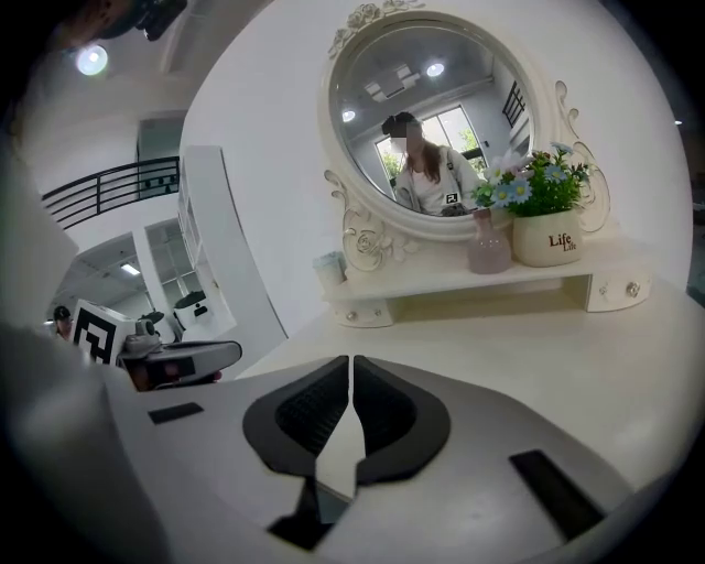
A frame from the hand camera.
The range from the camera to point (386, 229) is 397 mm.
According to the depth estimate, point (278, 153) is 524 mm from the camera.
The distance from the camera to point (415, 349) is 269 mm.
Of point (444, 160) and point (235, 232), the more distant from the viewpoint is point (235, 232).
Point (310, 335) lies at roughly 452 mm from the camera.
